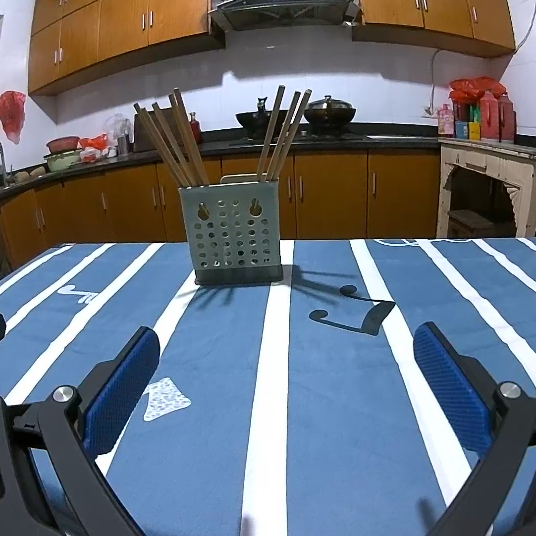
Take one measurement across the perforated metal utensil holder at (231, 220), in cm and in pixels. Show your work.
Actual size ≈ 12.7 cm
Opposite edges: (186, 232), (279, 227)
Size in pixels = sqrt((279 - 186)^2 + (232 - 227)^2) = 93 px
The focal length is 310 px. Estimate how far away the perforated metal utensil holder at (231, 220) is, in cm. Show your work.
Depth = focal length * actual size / size in pixels = 310 * 12.7 / 93 = 42.3 cm
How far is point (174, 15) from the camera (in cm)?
141.6
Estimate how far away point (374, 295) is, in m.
0.384
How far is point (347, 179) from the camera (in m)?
1.540
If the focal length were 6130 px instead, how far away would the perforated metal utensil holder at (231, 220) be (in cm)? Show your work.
Depth = focal length * actual size / size in pixels = 6130 * 12.7 / 93 = 837.1 cm
